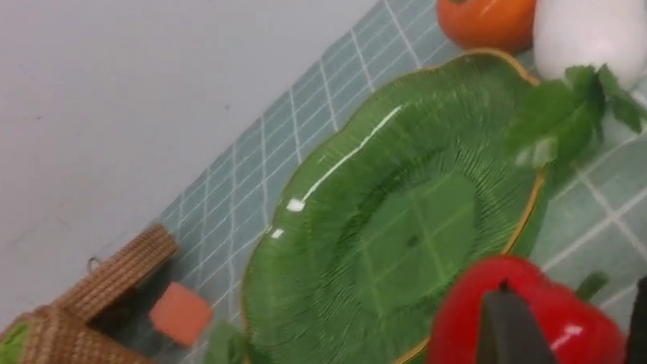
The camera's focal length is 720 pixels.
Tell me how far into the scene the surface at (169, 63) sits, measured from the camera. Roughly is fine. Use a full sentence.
Looking through the camera, the surface at (169, 63) is about 77cm away.
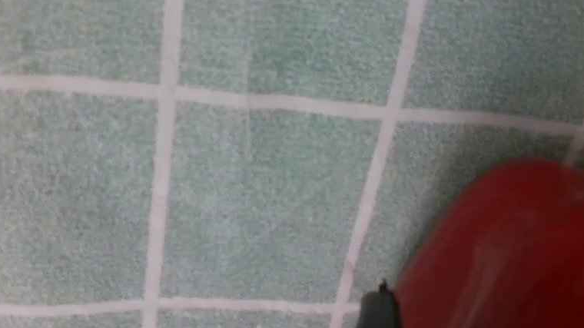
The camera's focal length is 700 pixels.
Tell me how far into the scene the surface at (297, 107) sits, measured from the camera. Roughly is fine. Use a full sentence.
Looking through the camera, the surface at (297, 107) is about 13cm away.
